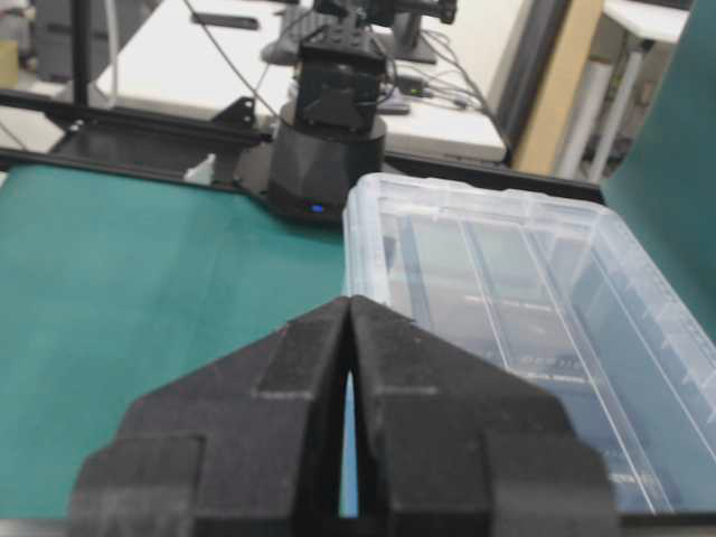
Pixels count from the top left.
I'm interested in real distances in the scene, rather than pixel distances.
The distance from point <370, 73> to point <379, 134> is 7.3 centimetres.
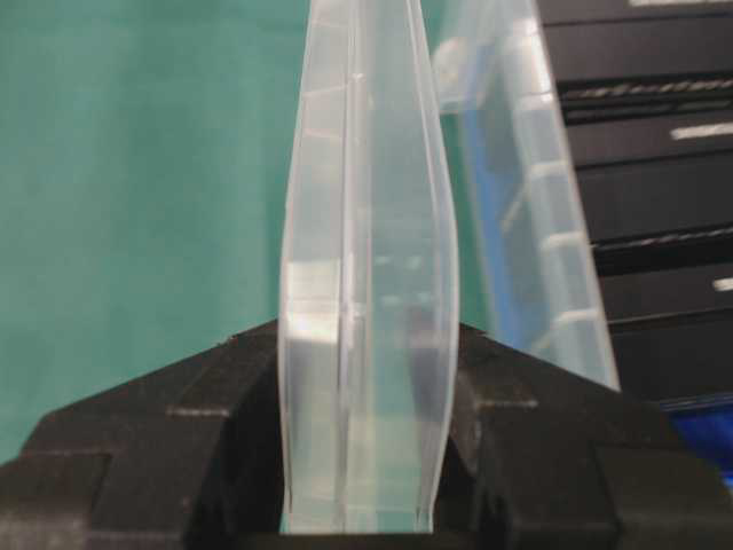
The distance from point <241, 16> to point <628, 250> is 30.5 centimetres.
